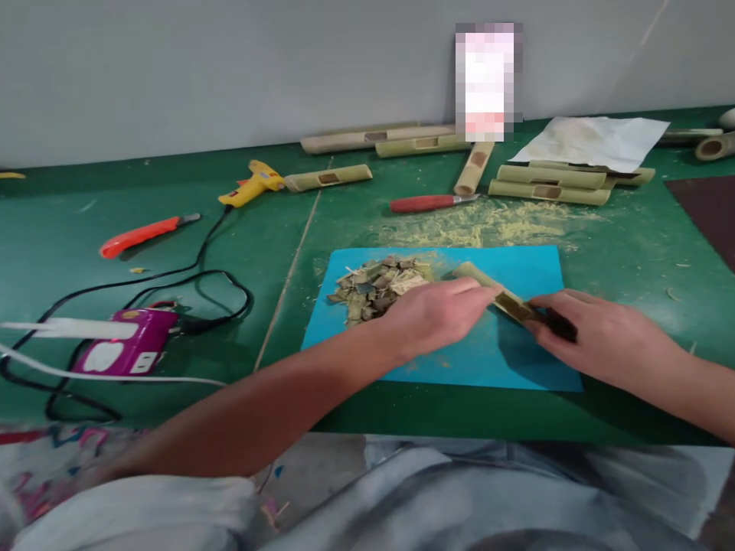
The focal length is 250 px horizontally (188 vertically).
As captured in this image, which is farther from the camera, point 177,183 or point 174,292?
point 177,183

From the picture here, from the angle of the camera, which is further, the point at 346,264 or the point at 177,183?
the point at 177,183

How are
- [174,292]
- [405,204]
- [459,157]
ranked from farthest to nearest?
[174,292], [459,157], [405,204]

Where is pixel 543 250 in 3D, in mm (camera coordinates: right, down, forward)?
(214, -41, 261)

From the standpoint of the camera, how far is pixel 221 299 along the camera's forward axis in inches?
16.21

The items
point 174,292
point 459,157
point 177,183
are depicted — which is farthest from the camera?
point 177,183

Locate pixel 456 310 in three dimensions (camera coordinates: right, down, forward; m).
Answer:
(0.074, 0.040, 0.199)

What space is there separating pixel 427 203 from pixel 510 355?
27.5cm

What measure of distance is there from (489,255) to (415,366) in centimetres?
19.3

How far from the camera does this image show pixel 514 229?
29.2 centimetres

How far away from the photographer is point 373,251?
0.357 m

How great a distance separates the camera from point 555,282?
0.780 feet

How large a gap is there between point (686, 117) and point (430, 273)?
533 millimetres

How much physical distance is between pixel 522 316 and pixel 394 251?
197 millimetres

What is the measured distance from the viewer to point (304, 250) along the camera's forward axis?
1.315 ft

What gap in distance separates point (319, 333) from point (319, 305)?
44mm

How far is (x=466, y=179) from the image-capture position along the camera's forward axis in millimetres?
339

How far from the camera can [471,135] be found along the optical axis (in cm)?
40.0

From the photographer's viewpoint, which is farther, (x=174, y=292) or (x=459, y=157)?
(x=174, y=292)

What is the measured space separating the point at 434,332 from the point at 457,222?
0.218 metres

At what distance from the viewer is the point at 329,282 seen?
14.04 inches

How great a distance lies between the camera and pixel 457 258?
302 millimetres

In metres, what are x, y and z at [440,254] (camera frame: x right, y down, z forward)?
(0.095, -0.037, 0.314)
